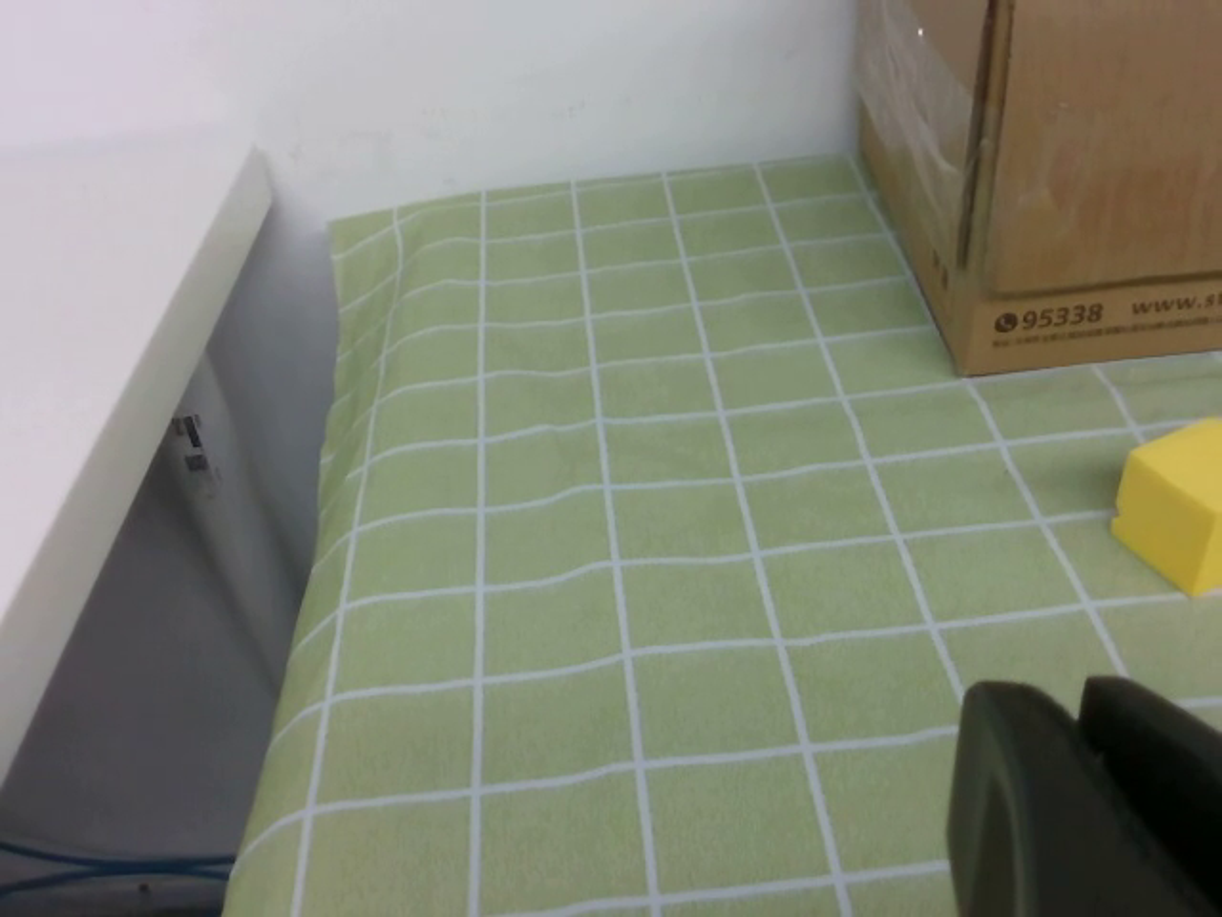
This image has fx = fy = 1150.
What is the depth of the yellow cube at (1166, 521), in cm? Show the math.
True span ≈ 4.6 cm
Endpoints: (1166, 434), (1166, 577)
Span in the image = 577 - 434 = 143 px
Distance = focal length * true span / span in the image = 1150 * 4.6 / 143 = 37.0 cm
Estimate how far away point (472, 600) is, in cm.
39.6
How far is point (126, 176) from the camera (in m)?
0.61
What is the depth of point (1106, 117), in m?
0.38
